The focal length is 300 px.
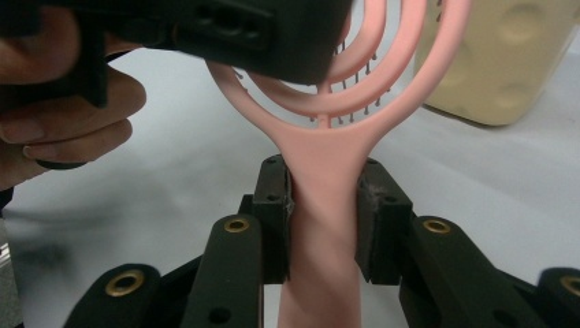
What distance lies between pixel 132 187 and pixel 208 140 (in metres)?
0.08

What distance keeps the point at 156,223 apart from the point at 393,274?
197mm

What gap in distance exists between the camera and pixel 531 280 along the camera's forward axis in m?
0.15

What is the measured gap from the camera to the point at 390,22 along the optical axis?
35.5cm

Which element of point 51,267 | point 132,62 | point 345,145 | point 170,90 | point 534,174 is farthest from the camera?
point 132,62

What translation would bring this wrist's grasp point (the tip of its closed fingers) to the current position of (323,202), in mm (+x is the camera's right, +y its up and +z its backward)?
(0, -4, 36)

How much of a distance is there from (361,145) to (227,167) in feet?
0.62

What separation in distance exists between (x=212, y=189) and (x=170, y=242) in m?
0.05

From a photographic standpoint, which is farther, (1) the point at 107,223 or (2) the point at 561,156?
(1) the point at 107,223

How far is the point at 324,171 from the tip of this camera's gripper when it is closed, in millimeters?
38

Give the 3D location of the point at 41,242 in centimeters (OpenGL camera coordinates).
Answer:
(-19.5, -6.2, -23.3)

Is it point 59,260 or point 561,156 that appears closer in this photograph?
point 561,156

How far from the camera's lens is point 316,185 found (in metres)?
0.08

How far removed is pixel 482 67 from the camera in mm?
189

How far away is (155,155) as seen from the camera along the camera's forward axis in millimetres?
277

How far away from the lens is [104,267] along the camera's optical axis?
20.6 cm

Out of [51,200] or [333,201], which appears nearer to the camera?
[333,201]

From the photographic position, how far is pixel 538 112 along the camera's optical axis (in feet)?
0.73

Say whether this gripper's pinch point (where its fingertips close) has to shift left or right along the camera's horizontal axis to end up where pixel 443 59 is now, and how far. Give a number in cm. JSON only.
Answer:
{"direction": "right", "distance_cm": 2.5}

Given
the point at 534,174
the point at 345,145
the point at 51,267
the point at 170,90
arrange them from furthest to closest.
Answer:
the point at 170,90
the point at 51,267
the point at 534,174
the point at 345,145

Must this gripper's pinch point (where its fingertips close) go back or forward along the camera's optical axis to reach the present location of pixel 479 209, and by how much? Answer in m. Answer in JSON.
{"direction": "forward", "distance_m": 0.070}

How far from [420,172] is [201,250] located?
16.0 cm

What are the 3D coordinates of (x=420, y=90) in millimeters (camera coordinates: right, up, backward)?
(30, 16, -67)

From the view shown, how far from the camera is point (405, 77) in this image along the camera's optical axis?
28.1cm

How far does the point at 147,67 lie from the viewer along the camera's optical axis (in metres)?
0.40

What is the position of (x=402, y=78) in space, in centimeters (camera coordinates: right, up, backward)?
(10.7, 8.0, -28.0)

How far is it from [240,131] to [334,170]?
211 mm
